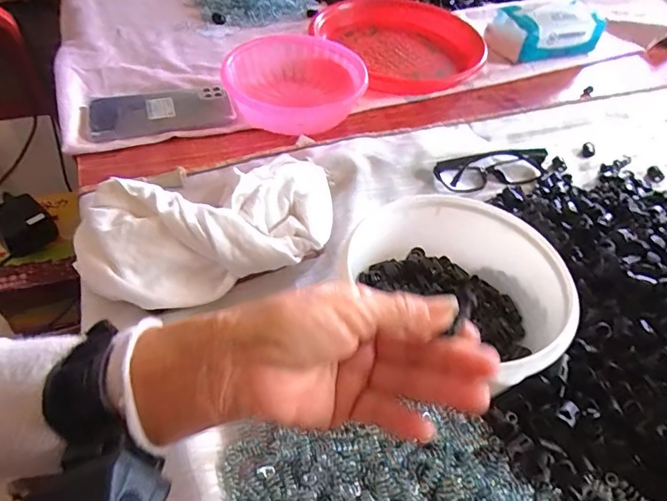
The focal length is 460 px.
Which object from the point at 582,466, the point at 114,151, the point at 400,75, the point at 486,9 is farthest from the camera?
the point at 486,9

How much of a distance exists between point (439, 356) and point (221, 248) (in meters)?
0.206

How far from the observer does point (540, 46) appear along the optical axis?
0.696 metres

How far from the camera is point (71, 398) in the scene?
21.8cm

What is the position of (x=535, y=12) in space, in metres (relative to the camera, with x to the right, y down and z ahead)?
(0.310, -0.366, 0.702)

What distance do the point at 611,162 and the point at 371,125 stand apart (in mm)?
296

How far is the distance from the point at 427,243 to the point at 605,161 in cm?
30.4

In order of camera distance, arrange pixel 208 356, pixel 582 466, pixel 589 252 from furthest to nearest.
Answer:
1. pixel 589 252
2. pixel 582 466
3. pixel 208 356

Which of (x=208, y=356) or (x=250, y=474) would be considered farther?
(x=250, y=474)

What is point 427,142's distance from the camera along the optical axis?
0.539 meters

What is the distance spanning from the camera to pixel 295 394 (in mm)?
217

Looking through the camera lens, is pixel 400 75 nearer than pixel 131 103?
No

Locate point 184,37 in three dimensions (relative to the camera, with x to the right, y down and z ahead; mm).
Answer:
(-254, -363, 780)

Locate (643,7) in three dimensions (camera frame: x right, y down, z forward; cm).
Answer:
(62.6, -49.0, 92.3)

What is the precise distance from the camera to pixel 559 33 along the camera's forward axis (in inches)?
27.35

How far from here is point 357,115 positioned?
0.603 meters

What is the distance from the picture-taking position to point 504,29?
70.9 cm

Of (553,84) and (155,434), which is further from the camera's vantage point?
(553,84)

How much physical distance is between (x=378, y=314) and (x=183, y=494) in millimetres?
177

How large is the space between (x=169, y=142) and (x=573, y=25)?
0.622 m

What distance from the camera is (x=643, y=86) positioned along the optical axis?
0.709m

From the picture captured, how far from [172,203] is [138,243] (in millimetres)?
44

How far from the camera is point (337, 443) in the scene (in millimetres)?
299
